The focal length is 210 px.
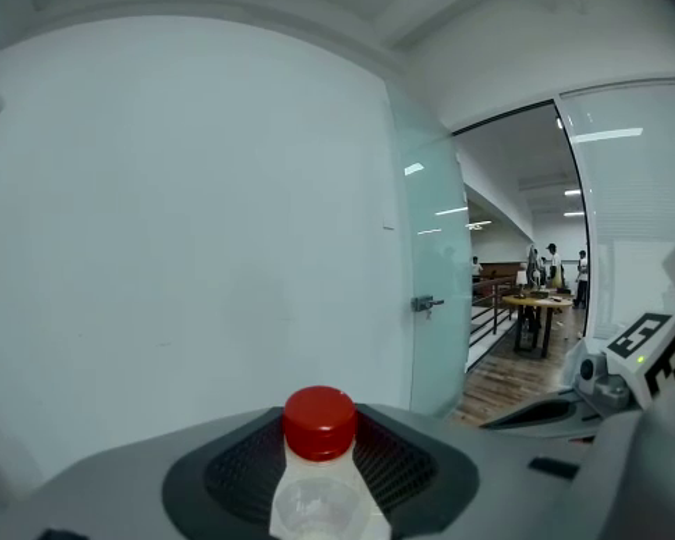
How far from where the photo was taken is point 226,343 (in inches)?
24.52

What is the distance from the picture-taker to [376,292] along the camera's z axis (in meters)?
1.045

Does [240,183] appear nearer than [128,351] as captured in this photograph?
No

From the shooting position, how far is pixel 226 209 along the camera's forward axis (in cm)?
65.1

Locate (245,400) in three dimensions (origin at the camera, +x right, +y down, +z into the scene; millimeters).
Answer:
(-335, 474, 635)

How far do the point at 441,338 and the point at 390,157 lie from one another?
45.03 inches

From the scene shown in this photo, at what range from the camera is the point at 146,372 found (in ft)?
1.499

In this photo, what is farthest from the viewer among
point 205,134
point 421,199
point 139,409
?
point 421,199

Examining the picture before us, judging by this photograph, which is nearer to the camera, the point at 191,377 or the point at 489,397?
the point at 191,377

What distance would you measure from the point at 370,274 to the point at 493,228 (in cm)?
492.2

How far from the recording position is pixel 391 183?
45.22 inches

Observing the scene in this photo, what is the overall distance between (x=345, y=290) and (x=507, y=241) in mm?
5040

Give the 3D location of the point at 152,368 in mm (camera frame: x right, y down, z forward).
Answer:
(-583, 292, 470)

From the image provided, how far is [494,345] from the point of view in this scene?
8.761 ft

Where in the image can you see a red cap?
[320, 423]

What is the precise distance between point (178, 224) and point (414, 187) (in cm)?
113.8

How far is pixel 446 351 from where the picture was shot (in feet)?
4.257

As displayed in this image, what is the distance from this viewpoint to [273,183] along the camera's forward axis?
755mm
